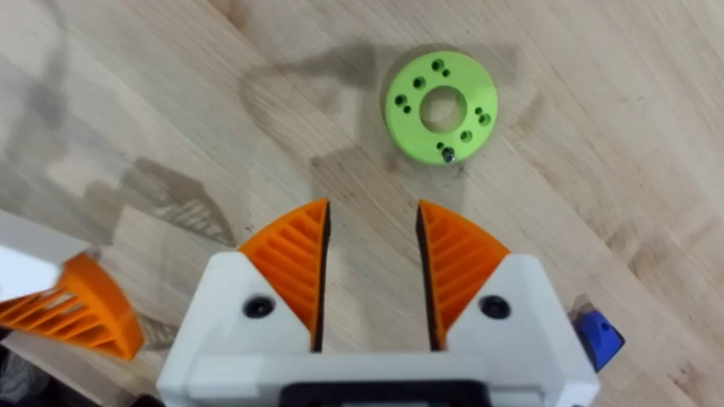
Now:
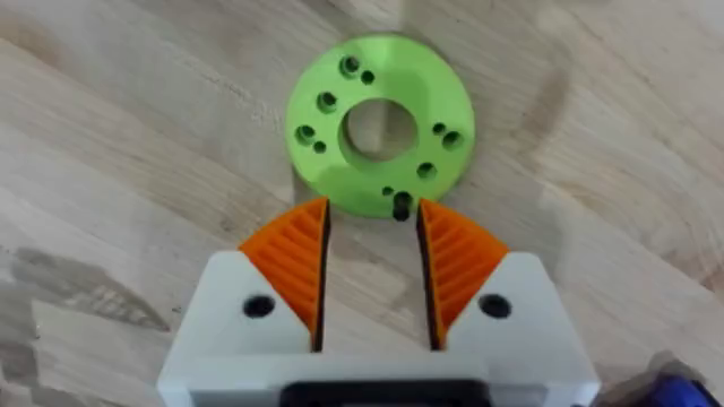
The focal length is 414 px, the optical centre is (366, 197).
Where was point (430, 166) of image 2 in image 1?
[468, 134]
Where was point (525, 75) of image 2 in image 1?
[523, 93]
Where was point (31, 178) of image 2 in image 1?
[181, 102]
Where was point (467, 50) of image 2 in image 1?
[495, 73]
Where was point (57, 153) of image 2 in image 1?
[211, 87]
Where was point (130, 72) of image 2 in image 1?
[289, 44]
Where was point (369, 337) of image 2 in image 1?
[392, 267]
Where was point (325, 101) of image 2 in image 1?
[418, 82]
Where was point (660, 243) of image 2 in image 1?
[584, 212]
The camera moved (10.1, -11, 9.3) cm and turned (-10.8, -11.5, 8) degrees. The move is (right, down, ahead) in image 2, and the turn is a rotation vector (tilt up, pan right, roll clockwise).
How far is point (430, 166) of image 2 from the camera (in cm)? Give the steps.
In image 1: (468, 134)
Lens distortion: small
Without the rotation = (468, 134) rotated by (10.8, 11.5, -8) degrees = (553, 21)
Disparity in y = 21 - 166 = -145 px
Pixels from centre = 21 - 197 = -176 px
Depth = (focal length * move down - pixels from centre * move ahead) / disparity = (414 * (-11) - (-176) * 9.3) / (-145) = (-4554 - (-1636.8)) / (-145) = -2917.2 / (-145) = 20.1 cm
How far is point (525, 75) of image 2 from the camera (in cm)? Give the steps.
In image 1: (523, 93)
Lens distortion: small
Without the rotation = (523, 93) rotated by (10.8, 11.5, -8) degrees = (619, -44)
Disparity in y = -44 - 75 = -119 px
Pixels from centre = -44 - 197 = -241 px
Depth = (focal length * move down - pixels from centre * move ahead) / disparity = (414 * (-11) - (-241) * 9.3) / (-119) = (-4554 - (-2241.3)) / (-119) = -2312.7 / (-119) = 19.4 cm
